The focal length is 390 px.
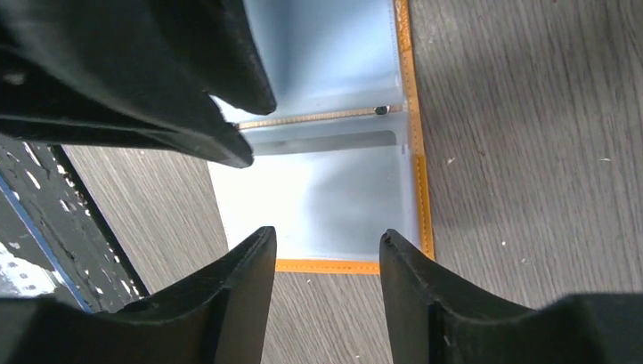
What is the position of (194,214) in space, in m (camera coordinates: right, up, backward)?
(-0.072, -0.018, -0.220)

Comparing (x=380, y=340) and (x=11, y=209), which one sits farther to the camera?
(x=11, y=209)

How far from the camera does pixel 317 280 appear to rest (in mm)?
210

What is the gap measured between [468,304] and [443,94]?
9.9 cm

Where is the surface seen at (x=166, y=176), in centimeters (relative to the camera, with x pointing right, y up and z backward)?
(-8.6, 0.3, -21.6)

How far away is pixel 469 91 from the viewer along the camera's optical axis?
0.482 feet

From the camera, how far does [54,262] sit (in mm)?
282

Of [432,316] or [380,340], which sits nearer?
[432,316]

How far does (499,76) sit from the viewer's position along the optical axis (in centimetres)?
14.1

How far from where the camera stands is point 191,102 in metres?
0.10

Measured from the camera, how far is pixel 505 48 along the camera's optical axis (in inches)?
5.39

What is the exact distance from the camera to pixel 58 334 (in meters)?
0.04

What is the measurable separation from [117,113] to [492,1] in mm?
127

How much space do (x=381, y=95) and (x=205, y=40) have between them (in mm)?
68

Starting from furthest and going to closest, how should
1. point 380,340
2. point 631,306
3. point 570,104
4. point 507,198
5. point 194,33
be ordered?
point 380,340 → point 507,198 → point 570,104 → point 194,33 → point 631,306

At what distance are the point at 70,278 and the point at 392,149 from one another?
26.7 centimetres

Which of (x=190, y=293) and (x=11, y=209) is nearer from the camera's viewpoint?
(x=190, y=293)

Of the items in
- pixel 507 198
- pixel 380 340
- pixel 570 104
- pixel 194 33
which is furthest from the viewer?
pixel 380 340

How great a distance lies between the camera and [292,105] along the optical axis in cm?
16.5

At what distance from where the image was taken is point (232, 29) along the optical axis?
0.11 metres

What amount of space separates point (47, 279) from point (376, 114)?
28.5 cm

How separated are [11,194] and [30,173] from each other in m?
0.03

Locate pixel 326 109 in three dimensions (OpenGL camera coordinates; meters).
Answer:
(0.002, 0.030, -0.160)
